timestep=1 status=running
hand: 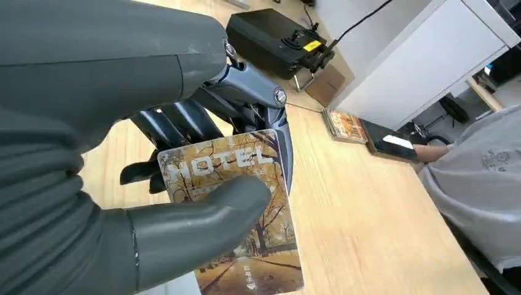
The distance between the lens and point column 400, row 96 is 47.8cm.
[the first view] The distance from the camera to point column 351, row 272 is 27.8cm.
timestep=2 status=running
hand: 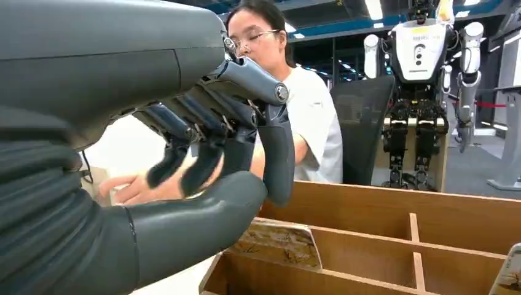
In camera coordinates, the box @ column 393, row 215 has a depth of 16.4cm.
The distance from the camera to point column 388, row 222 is 16.6cm.
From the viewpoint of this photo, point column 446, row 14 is 155.7cm away.
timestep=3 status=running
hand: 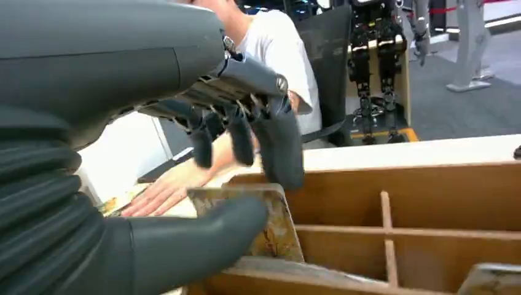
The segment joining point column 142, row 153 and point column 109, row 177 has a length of 8.9cm.
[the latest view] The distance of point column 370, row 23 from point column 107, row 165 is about 185.2cm.
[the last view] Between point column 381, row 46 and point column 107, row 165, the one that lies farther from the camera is point column 381, row 46.
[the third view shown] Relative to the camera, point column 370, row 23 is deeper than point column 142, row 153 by 120.2cm.
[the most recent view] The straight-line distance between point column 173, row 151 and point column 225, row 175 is 22.6cm.
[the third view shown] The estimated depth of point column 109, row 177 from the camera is 49.8cm.
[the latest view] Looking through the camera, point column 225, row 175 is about 49.1cm away.
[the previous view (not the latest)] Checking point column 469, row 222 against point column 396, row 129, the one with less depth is point column 469, row 222.
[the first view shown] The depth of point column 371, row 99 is 46.9cm.
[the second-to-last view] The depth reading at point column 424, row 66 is 160.2cm.
